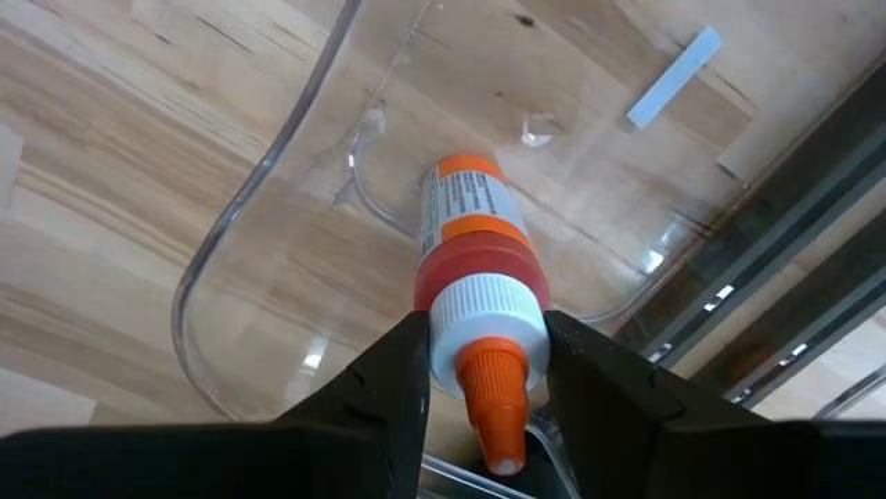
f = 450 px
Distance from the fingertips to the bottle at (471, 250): 2.0 cm.
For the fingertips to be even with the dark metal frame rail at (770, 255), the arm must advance 7.6 cm.
